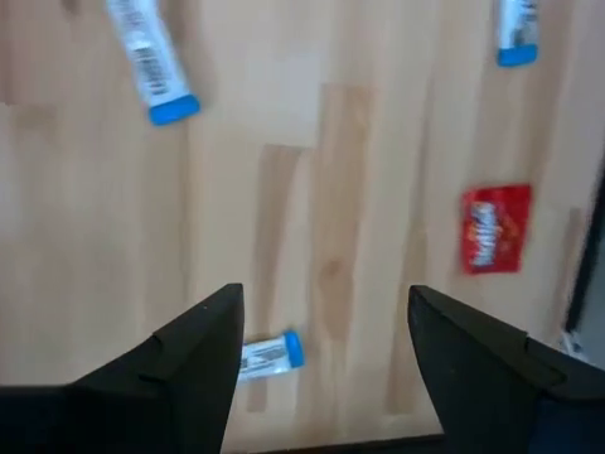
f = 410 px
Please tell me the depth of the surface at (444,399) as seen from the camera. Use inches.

3.5 in.

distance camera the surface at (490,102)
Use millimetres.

345 mm.

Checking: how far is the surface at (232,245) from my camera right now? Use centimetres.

32.4 cm.

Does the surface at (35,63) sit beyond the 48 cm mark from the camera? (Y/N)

N.

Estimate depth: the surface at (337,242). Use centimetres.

34.4 cm.

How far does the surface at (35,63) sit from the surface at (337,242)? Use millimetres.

252 mm.

